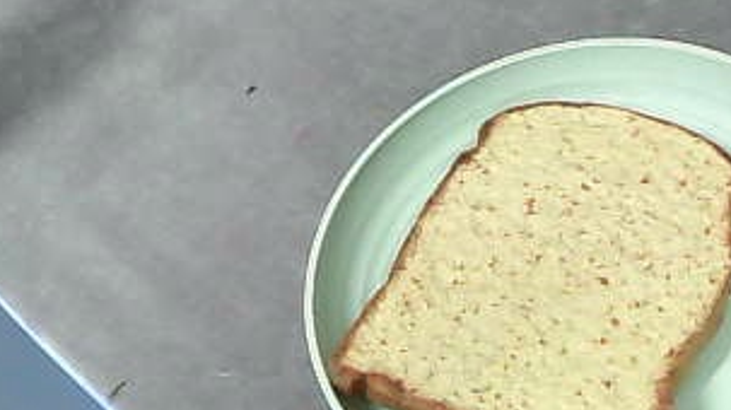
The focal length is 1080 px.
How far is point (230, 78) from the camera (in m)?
0.51
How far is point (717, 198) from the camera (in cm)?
37.8
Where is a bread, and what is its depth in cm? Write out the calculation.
Location: (556, 290)
Opposite edges: (418, 222), (707, 337)
Size in the image = sqrt((707 - 418)^2 + (337 - 222)^2) = 311 px
Real size ≈ 11.0 cm
Distance = focal length * real size / size in the image = 1080 * 11.0 / 311 = 38.2 cm
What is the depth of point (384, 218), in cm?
43.5
